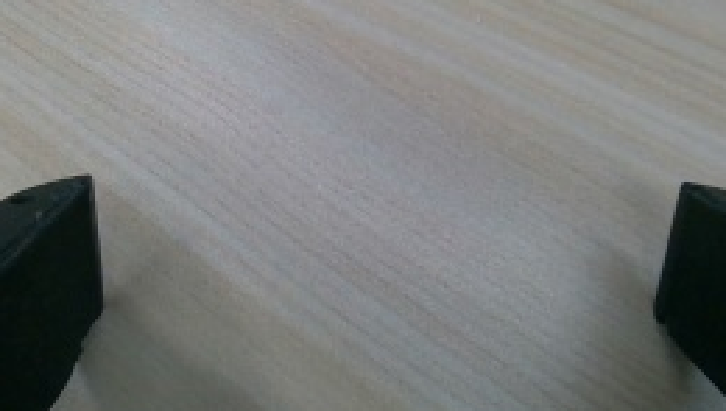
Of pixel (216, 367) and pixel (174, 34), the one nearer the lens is pixel (216, 367).
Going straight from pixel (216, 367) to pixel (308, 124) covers 4.7 cm.
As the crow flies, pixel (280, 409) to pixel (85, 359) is 3.3 cm.
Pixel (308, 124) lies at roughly 11.5 cm from the camera.
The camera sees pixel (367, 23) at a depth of 12.5 cm.
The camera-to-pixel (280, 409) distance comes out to 9.7 cm.
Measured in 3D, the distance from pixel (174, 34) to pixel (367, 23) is 4.0 cm.
